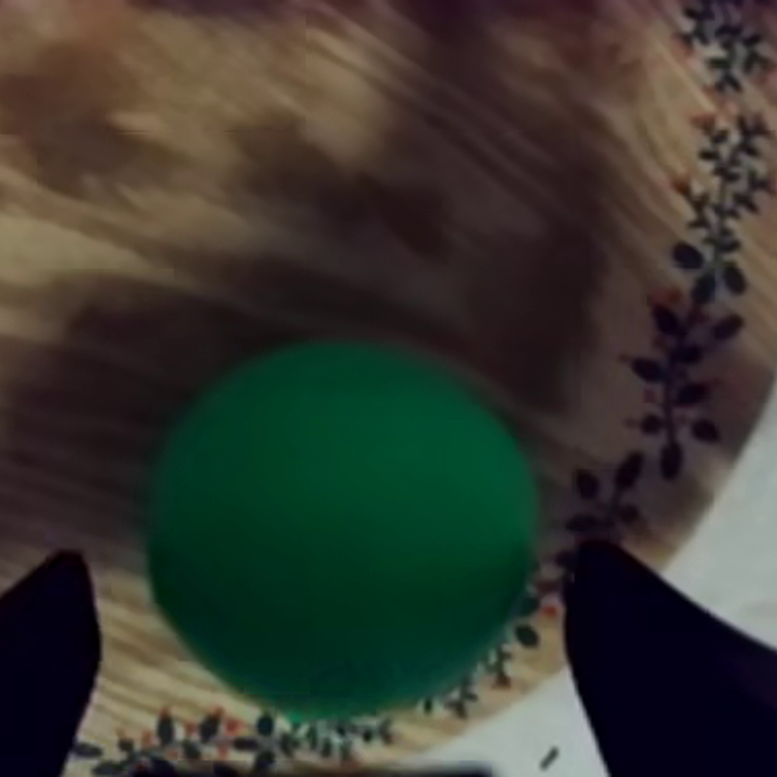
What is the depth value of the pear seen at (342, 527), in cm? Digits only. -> 11.0
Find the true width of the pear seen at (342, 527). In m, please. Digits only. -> 0.059
